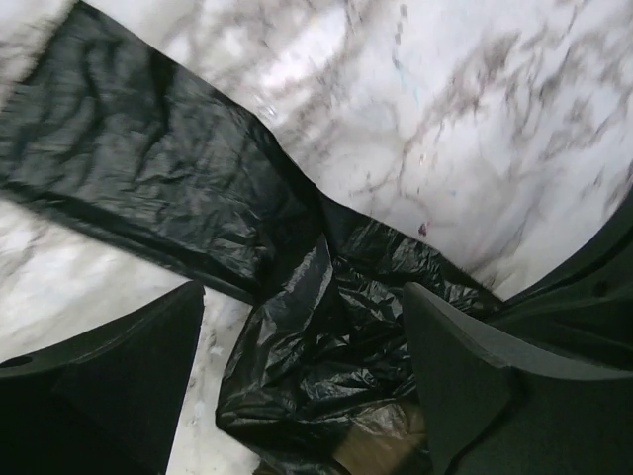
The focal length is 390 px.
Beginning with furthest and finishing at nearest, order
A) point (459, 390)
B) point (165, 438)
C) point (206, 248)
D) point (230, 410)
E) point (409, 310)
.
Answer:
1. point (206, 248)
2. point (230, 410)
3. point (409, 310)
4. point (165, 438)
5. point (459, 390)

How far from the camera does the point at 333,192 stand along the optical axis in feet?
0.885

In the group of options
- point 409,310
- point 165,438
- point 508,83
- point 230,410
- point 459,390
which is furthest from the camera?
point 508,83

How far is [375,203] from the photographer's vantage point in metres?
0.280

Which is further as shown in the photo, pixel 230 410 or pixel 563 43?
pixel 563 43

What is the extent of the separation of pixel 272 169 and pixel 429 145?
120 millimetres

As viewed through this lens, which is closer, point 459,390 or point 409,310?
point 459,390

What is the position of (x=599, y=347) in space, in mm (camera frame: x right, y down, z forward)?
(162, 61, 221)

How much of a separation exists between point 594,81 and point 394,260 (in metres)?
0.254

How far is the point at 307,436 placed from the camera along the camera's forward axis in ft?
0.753

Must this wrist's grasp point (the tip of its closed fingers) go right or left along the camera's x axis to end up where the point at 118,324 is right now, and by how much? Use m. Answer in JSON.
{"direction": "left", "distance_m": 0.046}

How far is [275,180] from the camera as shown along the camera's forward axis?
10.09 inches

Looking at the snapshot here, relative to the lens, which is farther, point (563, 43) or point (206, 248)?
point (563, 43)

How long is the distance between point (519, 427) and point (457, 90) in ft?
0.905

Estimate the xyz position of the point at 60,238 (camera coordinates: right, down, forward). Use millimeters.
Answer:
(-151, -2, 224)

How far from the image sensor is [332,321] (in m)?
0.238

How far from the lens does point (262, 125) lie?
0.249m

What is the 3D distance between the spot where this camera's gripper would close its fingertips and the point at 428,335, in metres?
0.053

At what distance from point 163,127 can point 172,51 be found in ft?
0.146

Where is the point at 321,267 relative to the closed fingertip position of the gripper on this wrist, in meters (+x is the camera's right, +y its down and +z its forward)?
(0.008, -0.003, 0.086)

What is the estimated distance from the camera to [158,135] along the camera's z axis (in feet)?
0.761

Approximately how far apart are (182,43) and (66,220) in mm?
125

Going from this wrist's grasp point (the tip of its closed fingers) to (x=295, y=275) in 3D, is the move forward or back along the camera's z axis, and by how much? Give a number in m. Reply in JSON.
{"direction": "forward", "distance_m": 0.082}

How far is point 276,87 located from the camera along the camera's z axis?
0.816 ft

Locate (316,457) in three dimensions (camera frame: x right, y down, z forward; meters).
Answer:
(-0.002, 0.129, 0.231)

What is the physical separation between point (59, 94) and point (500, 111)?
11.86 inches

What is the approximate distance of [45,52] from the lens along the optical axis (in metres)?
0.210
